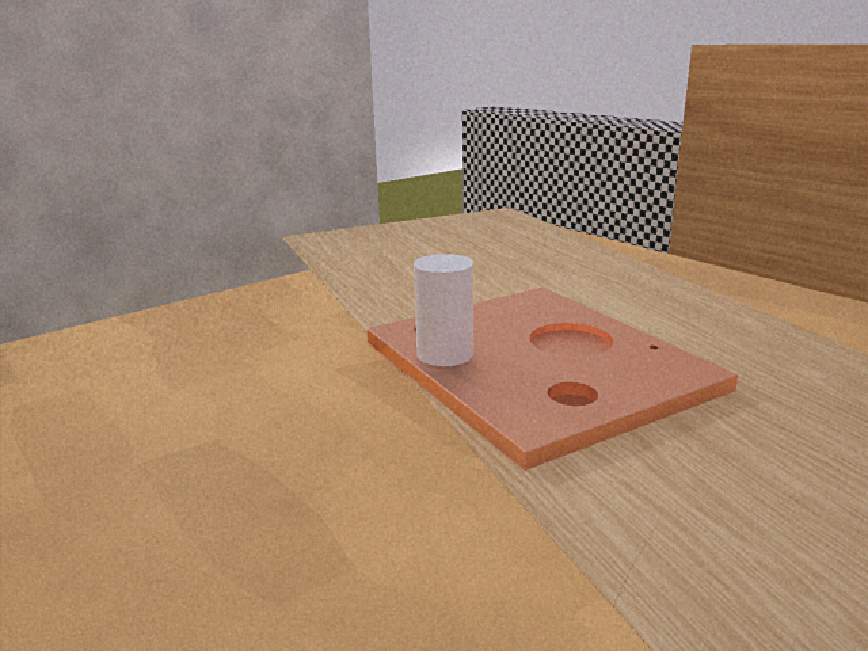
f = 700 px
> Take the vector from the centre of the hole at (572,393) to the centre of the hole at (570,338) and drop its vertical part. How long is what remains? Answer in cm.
6.5 cm
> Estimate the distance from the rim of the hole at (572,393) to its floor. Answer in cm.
0.7 cm
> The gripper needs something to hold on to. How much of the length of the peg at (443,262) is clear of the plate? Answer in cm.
5.2 cm
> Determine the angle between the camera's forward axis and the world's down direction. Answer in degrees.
67 deg
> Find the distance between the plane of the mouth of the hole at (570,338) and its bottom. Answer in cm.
0.5 cm
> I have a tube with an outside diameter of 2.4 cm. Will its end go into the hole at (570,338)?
yes
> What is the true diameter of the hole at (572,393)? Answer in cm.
2.4 cm
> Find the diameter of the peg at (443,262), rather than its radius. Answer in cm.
3.1 cm
